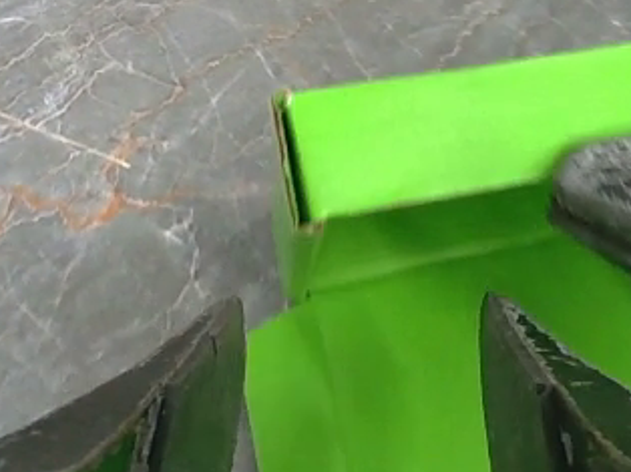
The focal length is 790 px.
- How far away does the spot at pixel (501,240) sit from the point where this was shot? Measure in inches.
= 8.1
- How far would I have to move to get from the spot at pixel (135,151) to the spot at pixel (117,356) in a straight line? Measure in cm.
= 5.7
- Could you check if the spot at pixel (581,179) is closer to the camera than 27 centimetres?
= Yep
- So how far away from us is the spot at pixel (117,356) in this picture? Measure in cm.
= 20.2
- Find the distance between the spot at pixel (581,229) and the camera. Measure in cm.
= 14.0
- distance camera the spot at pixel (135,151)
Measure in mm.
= 221
